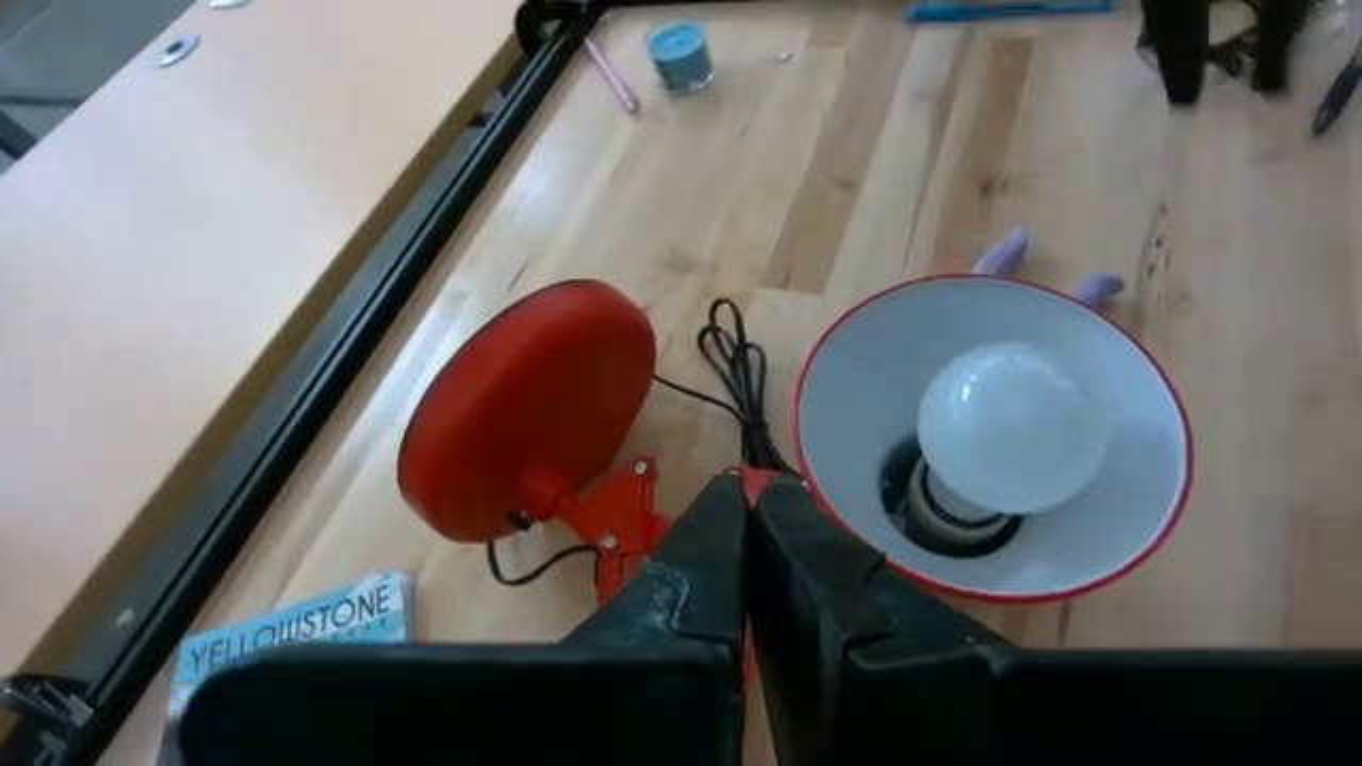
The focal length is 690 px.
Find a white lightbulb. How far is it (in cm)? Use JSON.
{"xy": [1014, 428], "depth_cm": 22.8}
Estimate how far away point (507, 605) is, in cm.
39.1
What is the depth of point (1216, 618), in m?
0.300
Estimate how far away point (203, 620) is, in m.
0.442
